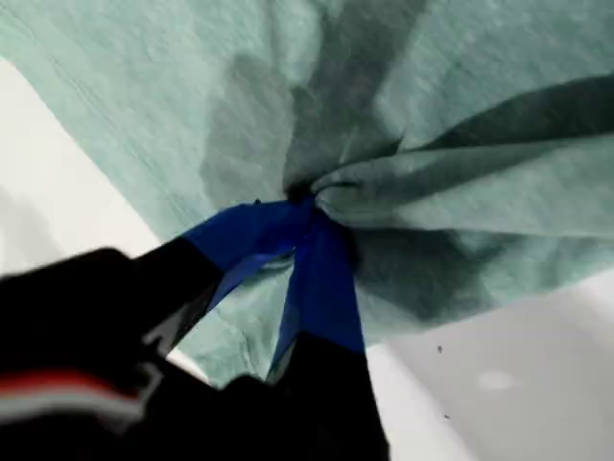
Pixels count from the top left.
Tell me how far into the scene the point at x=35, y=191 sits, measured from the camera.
9 in
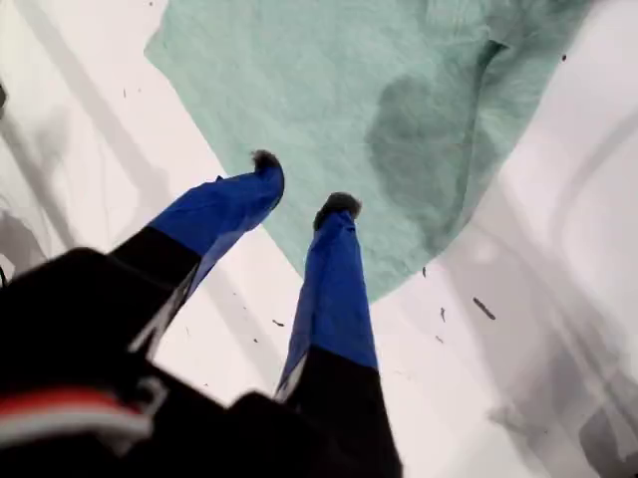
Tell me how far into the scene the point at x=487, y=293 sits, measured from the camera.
11 in
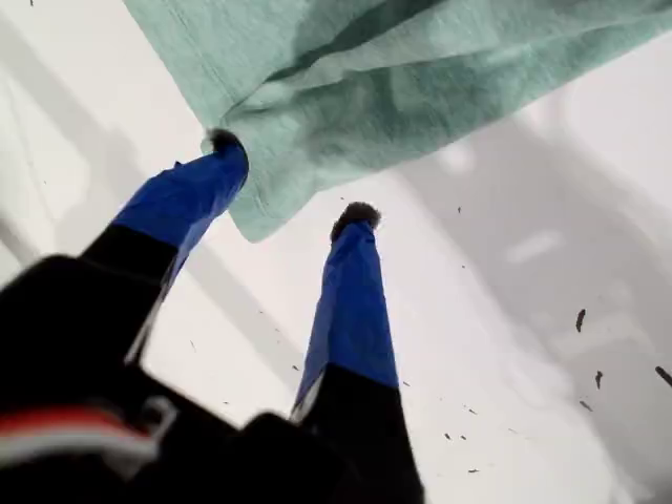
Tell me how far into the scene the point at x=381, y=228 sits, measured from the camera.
9 in
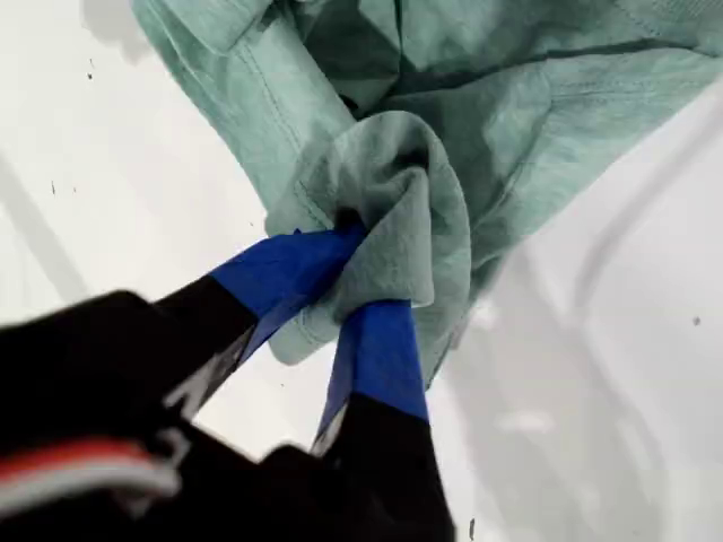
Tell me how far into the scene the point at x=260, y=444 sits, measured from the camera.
13 in
